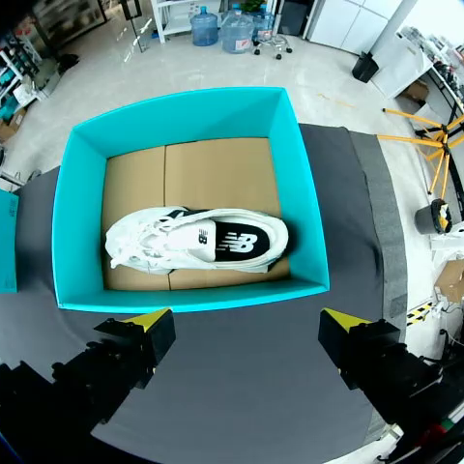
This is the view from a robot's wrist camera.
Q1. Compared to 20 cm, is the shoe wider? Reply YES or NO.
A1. NO

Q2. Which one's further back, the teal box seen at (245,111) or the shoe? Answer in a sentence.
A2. It's the teal box.

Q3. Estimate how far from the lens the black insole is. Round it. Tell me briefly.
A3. Estimated at 30 cm.

